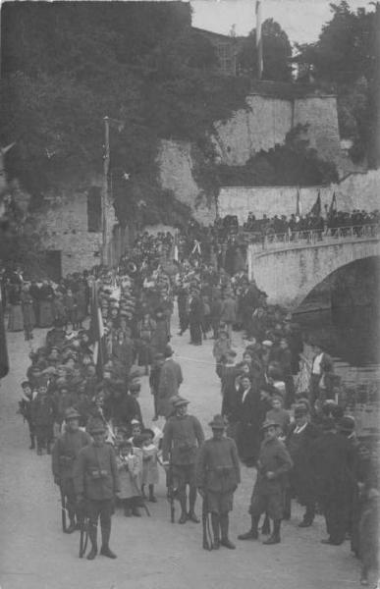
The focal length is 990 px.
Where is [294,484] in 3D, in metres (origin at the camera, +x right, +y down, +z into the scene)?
(1.20, 2.20, 11.42)

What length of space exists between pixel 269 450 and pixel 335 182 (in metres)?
43.7

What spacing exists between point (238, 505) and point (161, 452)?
131 cm

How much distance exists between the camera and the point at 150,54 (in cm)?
4197

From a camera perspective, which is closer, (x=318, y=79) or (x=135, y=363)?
(x=135, y=363)

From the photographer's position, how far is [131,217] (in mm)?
39781

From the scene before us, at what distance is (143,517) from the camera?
1120 centimetres

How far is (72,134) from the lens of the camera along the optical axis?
32469mm

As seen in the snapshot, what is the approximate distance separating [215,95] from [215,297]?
26.6 metres

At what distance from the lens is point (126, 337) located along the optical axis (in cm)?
1705

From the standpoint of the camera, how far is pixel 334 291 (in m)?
45.9

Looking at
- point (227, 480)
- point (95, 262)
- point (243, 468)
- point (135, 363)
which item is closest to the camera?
point (227, 480)

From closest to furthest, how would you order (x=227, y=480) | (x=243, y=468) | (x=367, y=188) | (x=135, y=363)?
(x=227, y=480), (x=243, y=468), (x=135, y=363), (x=367, y=188)

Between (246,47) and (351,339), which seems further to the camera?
(246,47)

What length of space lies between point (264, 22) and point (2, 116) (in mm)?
43218

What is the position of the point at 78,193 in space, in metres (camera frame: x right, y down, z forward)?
(-3.89, -3.50, 34.38)

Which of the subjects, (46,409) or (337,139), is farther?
(337,139)

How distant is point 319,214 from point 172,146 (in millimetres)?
7488

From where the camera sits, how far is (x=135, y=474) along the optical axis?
37.0ft

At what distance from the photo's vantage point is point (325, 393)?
1470 centimetres

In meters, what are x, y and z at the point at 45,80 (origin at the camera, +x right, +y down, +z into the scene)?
(-4.53, -6.73, 31.00)

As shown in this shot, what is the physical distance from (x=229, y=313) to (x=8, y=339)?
5.01 meters

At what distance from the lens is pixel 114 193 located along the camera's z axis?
3859cm
